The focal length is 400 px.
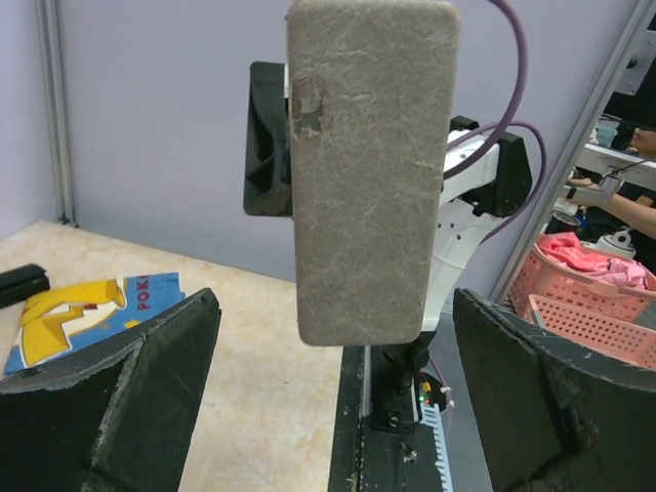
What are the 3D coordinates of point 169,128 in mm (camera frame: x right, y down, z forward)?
(-340, -245, 828)

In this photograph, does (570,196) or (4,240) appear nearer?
(4,240)

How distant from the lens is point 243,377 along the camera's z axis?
2.059 ft

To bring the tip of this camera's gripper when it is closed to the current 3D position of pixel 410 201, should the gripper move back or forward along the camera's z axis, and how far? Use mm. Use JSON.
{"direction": "forward", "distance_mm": 22}

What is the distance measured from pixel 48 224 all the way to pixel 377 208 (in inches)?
37.15

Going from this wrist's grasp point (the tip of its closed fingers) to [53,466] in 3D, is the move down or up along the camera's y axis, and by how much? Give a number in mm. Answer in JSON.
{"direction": "down", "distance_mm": 18}

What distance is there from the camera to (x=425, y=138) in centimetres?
15.4

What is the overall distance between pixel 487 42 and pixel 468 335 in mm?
723

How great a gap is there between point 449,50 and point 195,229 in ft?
2.863

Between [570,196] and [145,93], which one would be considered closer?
[145,93]

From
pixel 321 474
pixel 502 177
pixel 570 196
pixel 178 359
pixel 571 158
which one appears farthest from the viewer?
pixel 570 196

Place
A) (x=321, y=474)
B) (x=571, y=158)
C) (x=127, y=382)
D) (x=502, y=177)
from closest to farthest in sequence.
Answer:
(x=127, y=382) → (x=502, y=177) → (x=321, y=474) → (x=571, y=158)

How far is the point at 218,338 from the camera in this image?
2.260ft

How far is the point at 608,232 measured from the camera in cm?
146.2

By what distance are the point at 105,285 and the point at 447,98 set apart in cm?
71.5

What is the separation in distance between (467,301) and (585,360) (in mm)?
51

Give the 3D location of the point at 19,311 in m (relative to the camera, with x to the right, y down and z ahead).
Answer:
(-0.504, 0.104, 0.637)

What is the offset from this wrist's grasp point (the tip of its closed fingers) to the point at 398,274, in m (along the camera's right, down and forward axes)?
(0.031, -0.006, 0.047)

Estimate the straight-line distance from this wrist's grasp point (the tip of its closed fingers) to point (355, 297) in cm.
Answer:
5.5

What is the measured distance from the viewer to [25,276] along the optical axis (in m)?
0.657

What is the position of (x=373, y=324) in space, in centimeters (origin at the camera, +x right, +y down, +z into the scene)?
(2.1, 4.0, 20.8)

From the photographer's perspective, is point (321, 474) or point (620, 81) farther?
point (620, 81)

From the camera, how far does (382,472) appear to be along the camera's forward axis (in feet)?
1.766

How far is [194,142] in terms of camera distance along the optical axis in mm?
837

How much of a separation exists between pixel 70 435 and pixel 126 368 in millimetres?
18

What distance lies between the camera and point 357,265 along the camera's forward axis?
0.194m

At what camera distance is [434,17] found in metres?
0.133
